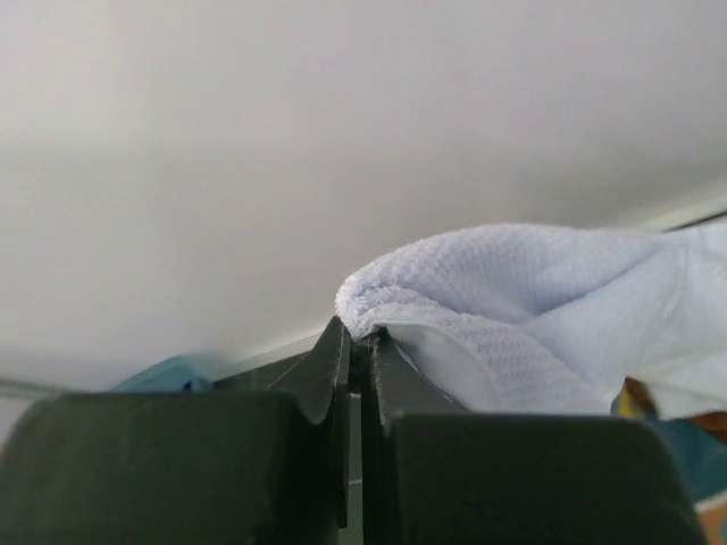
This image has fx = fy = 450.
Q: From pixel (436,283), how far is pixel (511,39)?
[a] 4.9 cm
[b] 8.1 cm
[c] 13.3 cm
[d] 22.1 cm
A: d
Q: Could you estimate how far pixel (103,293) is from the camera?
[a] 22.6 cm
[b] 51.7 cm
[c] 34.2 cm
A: b
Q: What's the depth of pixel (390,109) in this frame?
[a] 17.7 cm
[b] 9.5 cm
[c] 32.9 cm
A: c
